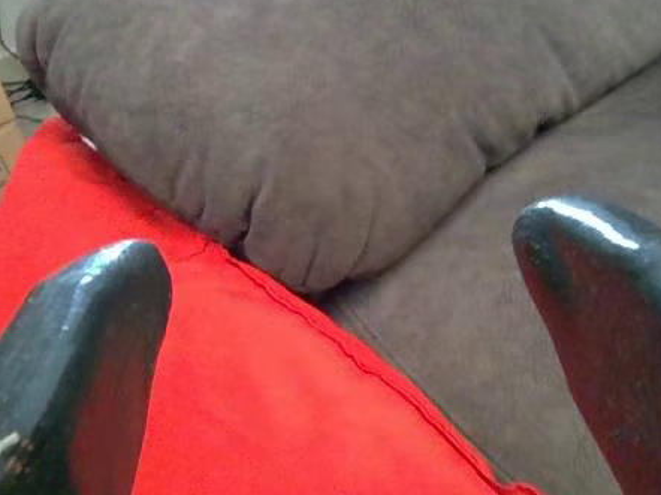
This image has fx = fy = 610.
The actual distance between the red pillow located at (x=256, y=429) and the spot at pixel (x=248, y=368) is close to 27mm.
In this image, the depth of the spot at pixel (x=388, y=24) is roughly 318mm.
The distance from the camera to the spot at pixel (x=305, y=412) is 229mm.
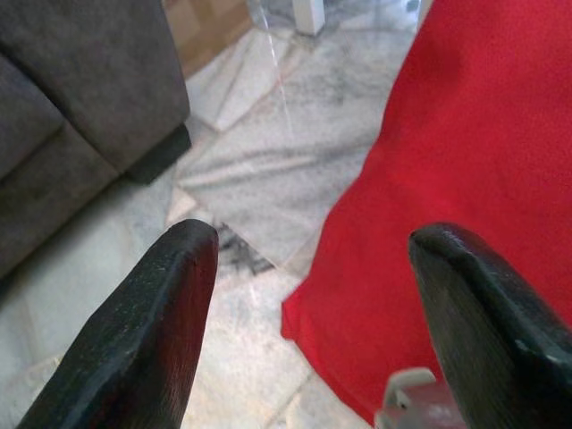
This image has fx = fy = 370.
The actual distance between the red pillow located at (x=446, y=142) and the spot at pixel (x=285, y=257) is close to 366mm.
In this image, the depth of the spot at pixel (x=277, y=254) is roughly 591mm.
The distance from the camera to the red pillow located at (x=446, y=142) is 263mm.
